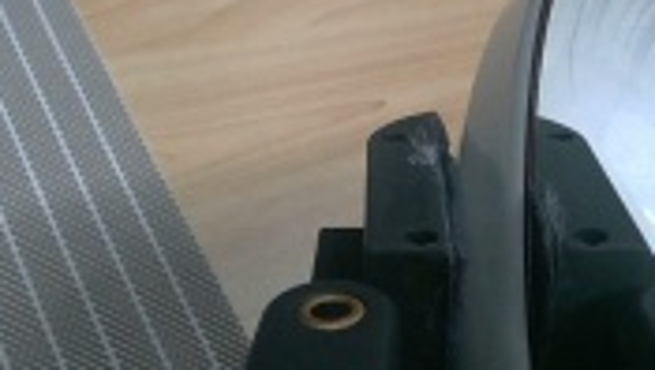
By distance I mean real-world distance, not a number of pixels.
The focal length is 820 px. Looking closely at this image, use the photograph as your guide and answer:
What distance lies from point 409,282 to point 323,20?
274 mm

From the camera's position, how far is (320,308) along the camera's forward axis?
77 millimetres

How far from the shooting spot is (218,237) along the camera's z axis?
26.5cm

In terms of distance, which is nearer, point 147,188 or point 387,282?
point 387,282

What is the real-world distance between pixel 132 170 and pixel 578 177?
0.199 meters

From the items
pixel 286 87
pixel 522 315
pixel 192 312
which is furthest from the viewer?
pixel 286 87

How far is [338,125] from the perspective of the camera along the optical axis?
0.311 metres

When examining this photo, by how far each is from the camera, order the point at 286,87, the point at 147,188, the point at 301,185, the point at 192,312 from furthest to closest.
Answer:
the point at 286,87
the point at 301,185
the point at 147,188
the point at 192,312

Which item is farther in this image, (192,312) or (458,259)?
(192,312)

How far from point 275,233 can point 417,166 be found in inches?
6.84

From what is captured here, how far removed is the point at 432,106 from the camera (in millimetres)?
335

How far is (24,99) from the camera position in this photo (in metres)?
0.274

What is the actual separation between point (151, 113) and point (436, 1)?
0.159 m

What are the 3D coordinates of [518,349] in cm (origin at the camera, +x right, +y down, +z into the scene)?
(1.9, 1.6, 7.8)

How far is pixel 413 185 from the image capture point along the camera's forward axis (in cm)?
9.7

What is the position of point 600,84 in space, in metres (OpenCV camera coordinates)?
(0.065, -0.024, 0.188)

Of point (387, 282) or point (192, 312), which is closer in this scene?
point (387, 282)

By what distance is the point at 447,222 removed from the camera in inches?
3.51

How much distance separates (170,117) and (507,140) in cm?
21.0

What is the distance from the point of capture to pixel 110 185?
0.866 feet

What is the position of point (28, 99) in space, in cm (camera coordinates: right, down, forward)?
(-9.8, -2.8, 27.4)

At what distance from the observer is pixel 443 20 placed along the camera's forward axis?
37.3cm

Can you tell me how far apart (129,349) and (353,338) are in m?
0.176
